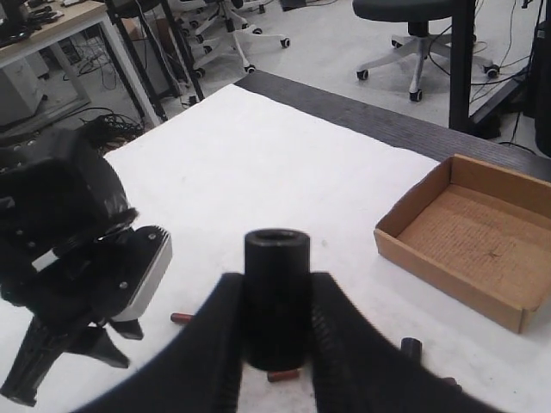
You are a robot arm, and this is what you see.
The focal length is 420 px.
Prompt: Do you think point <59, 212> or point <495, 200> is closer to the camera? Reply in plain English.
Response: In the depth comparison of point <59, 212> and point <495, 200>, the closer one is point <59, 212>.

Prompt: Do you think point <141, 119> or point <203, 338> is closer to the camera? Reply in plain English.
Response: In the depth comparison of point <141, 119> and point <203, 338>, the closer one is point <203, 338>.

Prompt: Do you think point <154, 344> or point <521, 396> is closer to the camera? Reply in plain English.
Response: In the depth comparison of point <154, 344> and point <521, 396>, the closer one is point <521, 396>.

